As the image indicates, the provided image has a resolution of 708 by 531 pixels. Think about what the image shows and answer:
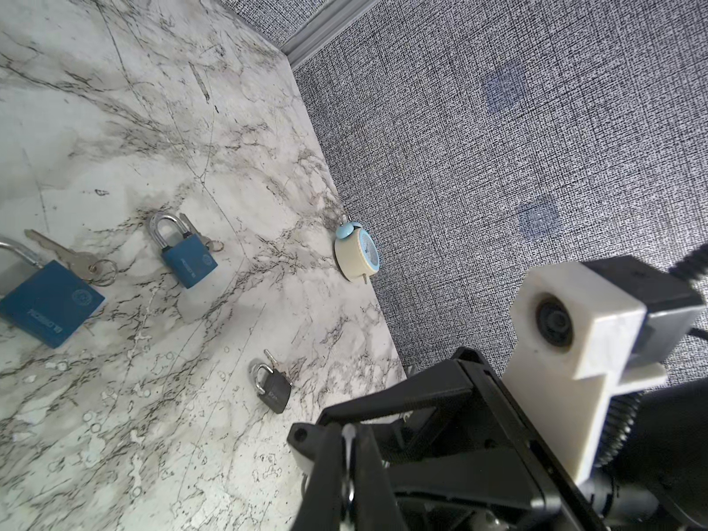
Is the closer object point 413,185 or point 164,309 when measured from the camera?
point 164,309

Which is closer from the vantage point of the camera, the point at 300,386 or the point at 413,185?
the point at 300,386

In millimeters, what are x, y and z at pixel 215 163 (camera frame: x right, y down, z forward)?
(-158, -108, 336)

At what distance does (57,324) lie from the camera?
165 millimetres

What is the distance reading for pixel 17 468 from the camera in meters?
0.144

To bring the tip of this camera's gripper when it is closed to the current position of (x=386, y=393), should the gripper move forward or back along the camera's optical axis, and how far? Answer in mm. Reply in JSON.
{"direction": "forward", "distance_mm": 50}

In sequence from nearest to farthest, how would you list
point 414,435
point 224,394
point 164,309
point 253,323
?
point 414,435, point 164,309, point 224,394, point 253,323

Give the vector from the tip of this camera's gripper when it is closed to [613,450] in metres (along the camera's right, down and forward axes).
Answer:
(0.111, 0.019, 0.032)

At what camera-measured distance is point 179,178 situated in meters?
0.287

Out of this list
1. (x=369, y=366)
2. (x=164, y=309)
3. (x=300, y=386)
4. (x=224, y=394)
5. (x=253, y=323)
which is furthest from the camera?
(x=369, y=366)

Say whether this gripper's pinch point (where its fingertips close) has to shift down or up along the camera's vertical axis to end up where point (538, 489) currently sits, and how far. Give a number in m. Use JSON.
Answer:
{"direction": "down", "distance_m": 0.029}

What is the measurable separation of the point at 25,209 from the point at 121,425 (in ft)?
0.462

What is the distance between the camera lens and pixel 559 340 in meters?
0.111

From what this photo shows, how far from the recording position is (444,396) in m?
0.147

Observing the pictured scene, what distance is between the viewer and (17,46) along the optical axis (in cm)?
20.3

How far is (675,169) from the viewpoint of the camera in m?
0.500

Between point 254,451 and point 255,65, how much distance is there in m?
0.517

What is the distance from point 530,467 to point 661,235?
613 mm

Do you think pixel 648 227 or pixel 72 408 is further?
pixel 648 227

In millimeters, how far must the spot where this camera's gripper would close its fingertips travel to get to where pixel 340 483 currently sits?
24

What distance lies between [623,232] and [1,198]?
0.773 metres

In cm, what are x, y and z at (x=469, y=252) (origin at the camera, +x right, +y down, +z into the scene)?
(24.0, -2.5, 63.0)

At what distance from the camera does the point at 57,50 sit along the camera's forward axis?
22.5cm

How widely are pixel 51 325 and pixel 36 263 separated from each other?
38 mm

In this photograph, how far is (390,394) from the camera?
0.143 m

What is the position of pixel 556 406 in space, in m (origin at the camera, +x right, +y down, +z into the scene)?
(0.087, 0.057, 0.129)

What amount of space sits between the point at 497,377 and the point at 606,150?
559 mm
